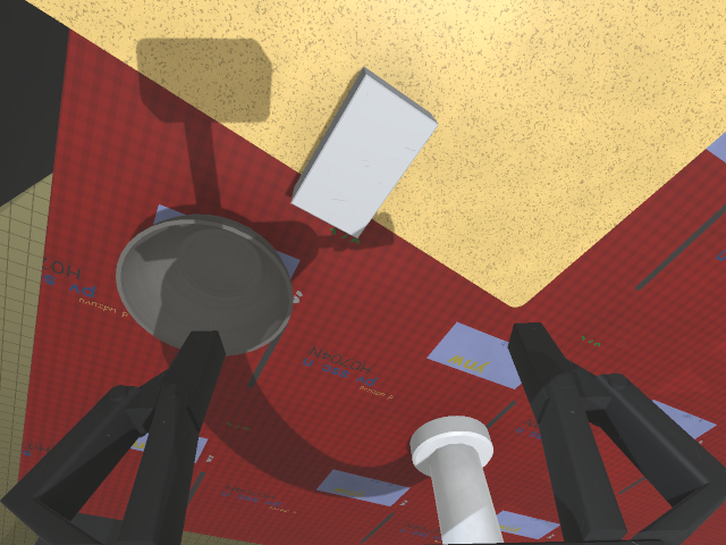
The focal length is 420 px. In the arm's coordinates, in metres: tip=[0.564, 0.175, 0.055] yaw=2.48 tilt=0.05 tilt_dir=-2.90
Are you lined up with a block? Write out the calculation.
Block: at (363, 154)
Where the gripper would land: (354, 176)
Gap right in the picture ≈ 0.005 m
Gap up in the picture ≈ 0.014 m
Picture right, in the arm's axes = (cos(yaw), sin(yaw)) = (cos(2.48), sin(2.48)) = (-0.789, 0.614)
Picture up, in the arm's axes = (-sin(yaw), cos(yaw)) = (-0.614, -0.789)
Move = gap right × picture right + gap up × picture up = 0.005 × (-0.789, 0.614) + 0.014 × (-0.614, -0.789) = (-0.013, -0.008) m
New position = tip + move = (0.564, 0.175) + (-0.013, -0.008) = (0.551, 0.167) m
Distance to move = √((-0.013)² + (-0.008)²) = 0.015 m
Lined up (within 0.02 m)? 0.015 < 0.02, so yes
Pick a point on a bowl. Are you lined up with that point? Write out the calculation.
Bowl: at (205, 282)
Where the gripper would land: (354, 176)
Gap right in the picture ≈ -0.123 m
Gap up in the picture ≈ -0.093 m
Picture right, in the arm's axes = (cos(yaw), sin(yaw)) = (cos(2.48), sin(2.48)) = (-0.789, 0.614)
Picture up, in the arm's axes = (-sin(yaw), cos(yaw)) = (-0.614, -0.789)
Move = gap right × picture right + gap up × picture up = -0.123 × (-0.789, 0.614) + (-0.093) × (-0.614, -0.789) = (0.154, -0.002) m
New position = tip + move = (0.564, 0.175) + (0.154, -0.002) = (0.718, 0.173) m
Distance to move = √(0.154² + (-0.002)²) = 0.154 m
Lined up (within 0.02 m)? 0.154 ≥ 0.02, so no
